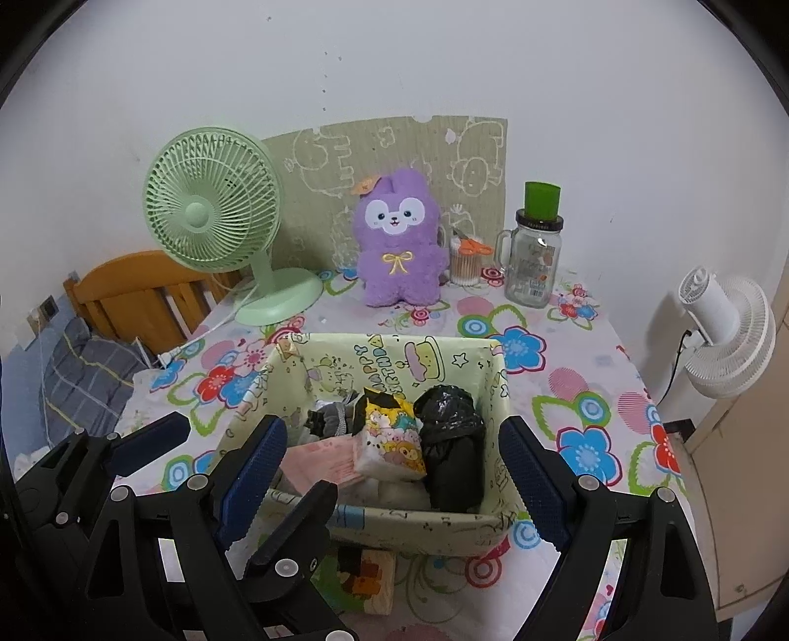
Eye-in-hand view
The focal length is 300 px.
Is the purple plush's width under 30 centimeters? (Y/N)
Y

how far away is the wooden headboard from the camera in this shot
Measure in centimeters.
62.4

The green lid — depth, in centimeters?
34.4

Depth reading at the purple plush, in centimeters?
42.8

